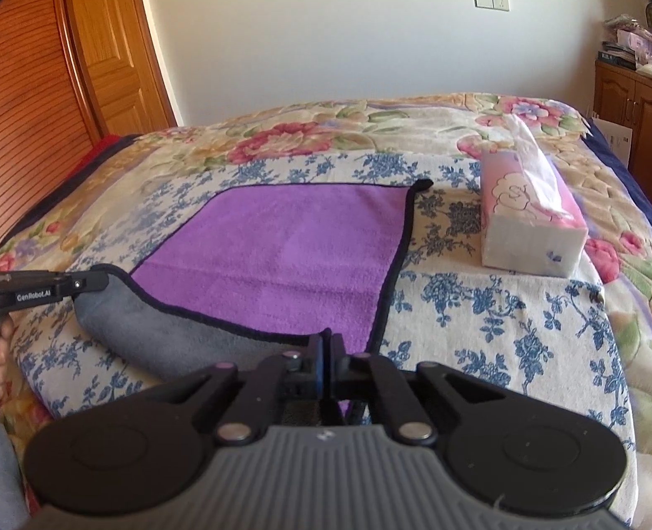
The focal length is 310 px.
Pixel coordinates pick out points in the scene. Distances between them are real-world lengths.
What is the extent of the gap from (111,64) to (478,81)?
1.842 m

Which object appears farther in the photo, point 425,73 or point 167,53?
point 167,53

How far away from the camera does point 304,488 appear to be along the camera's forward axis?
0.040m

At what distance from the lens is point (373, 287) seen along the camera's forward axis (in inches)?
8.43

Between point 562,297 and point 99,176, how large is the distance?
3.061ft

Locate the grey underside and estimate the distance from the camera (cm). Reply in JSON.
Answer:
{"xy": [166, 332], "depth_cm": 20.5}

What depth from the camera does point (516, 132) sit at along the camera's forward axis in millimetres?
219

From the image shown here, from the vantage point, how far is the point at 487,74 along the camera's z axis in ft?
3.526

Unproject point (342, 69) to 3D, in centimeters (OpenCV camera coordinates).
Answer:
(7.7, -94.2, 127.5)

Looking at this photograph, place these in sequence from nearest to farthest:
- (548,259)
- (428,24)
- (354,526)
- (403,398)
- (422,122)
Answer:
1. (354,526)
2. (403,398)
3. (548,259)
4. (422,122)
5. (428,24)

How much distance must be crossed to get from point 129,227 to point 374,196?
363 millimetres

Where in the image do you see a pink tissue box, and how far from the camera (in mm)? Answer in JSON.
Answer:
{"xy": [528, 220], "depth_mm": 185}

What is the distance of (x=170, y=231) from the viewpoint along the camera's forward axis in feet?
1.177

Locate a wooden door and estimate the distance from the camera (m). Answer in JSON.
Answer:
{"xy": [108, 66], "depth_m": 1.049}

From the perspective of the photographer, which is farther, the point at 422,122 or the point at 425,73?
the point at 425,73

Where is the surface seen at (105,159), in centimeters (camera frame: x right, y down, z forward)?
(-65.3, -31.4, 70.4)

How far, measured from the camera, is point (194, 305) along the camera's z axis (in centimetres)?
23.6

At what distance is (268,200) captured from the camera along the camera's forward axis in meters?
0.364

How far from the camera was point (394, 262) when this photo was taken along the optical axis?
23.5 cm

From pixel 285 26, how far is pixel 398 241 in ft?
4.859
